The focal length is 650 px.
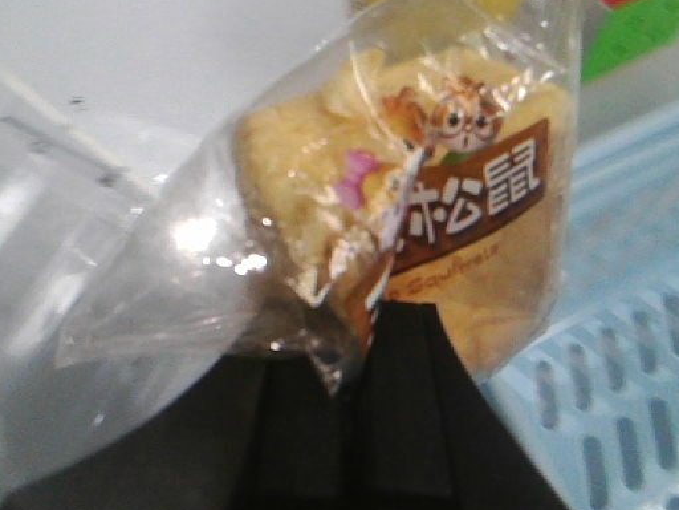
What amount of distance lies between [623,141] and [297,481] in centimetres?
20.0

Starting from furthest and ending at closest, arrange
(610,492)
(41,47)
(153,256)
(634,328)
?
(41,47), (634,328), (610,492), (153,256)

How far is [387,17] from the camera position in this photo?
0.144 metres

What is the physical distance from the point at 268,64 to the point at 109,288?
360mm

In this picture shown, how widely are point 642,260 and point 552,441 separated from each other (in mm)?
115

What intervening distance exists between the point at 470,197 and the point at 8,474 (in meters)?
0.367

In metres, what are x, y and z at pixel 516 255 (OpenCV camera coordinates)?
(0.039, 0.000, 0.142)

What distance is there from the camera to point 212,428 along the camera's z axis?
80 millimetres

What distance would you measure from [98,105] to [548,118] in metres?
0.417

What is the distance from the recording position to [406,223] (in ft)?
0.400

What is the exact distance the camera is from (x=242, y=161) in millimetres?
115

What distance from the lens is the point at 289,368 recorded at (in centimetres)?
9.7

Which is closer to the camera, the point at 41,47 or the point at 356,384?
the point at 356,384

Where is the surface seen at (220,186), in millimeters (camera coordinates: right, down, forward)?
(-21, -12, 115)

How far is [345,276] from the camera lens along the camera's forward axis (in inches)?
4.06

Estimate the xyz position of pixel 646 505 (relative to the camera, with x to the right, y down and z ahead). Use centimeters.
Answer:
(16.2, 13.1, 35.4)

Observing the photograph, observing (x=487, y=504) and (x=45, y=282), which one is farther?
(x=45, y=282)

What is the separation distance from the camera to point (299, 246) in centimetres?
10.4

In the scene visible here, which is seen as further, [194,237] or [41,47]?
[41,47]

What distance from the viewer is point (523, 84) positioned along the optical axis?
13.4cm

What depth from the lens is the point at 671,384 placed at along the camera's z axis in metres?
0.375

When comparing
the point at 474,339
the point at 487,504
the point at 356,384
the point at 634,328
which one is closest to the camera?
the point at 487,504
